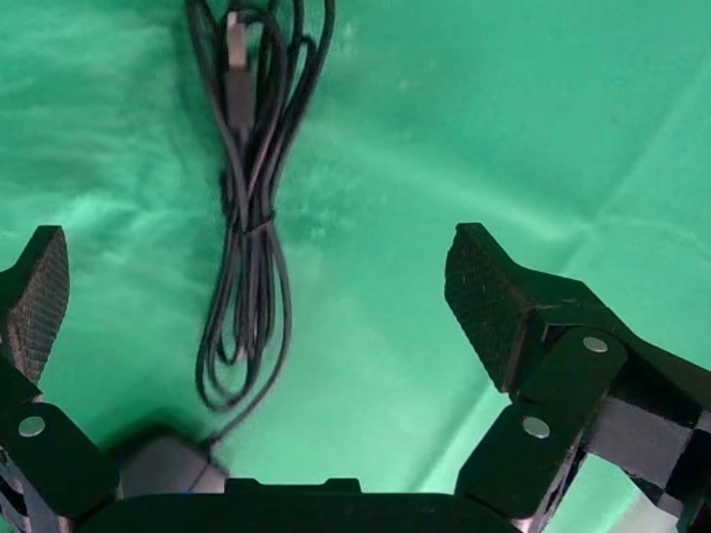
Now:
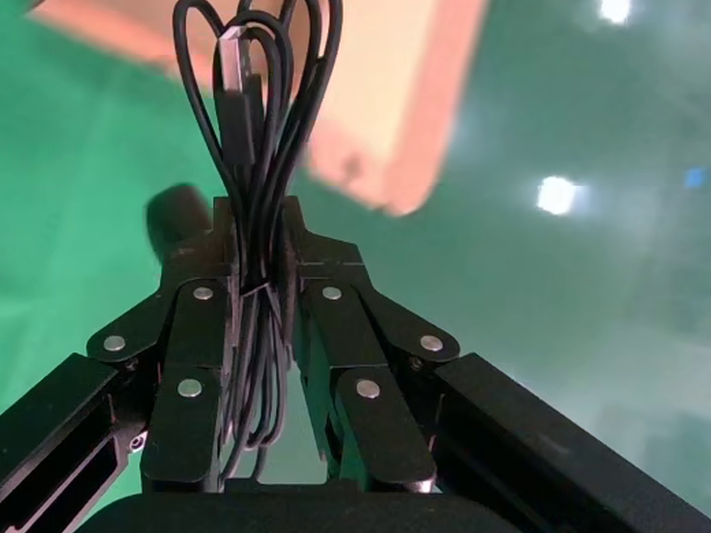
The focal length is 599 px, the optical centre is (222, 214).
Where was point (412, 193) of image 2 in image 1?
out of view
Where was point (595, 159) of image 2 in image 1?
out of view
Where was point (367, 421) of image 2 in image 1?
on the gripper
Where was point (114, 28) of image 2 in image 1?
out of view
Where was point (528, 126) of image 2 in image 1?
out of view
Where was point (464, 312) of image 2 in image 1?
out of view
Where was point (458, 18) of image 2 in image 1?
out of view
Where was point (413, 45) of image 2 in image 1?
out of view
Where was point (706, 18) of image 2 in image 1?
out of view
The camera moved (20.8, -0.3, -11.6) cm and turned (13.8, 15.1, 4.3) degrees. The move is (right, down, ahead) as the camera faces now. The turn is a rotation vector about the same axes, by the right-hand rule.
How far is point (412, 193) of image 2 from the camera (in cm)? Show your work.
Match in image 1: out of view, so can't triangulate
Estimated depth: about 52.8 cm
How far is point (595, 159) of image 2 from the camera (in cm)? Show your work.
Match in image 1: out of view, so can't triangulate
Estimated depth: about 68.4 cm
